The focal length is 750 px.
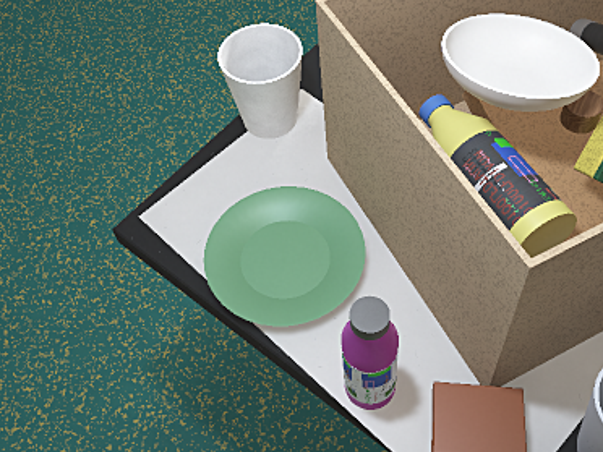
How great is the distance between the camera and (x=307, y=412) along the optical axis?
4.556 feet

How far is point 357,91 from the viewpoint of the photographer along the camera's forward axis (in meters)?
0.636

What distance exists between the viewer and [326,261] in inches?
29.28

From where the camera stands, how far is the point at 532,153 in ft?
2.232

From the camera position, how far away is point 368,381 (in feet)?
2.000

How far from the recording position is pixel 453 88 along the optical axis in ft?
2.681

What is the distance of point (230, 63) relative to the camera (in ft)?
2.633

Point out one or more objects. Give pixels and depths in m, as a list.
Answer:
- bowl [519, 62]: 0.667 m
- plate [284, 256]: 0.750 m

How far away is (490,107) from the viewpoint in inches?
27.51
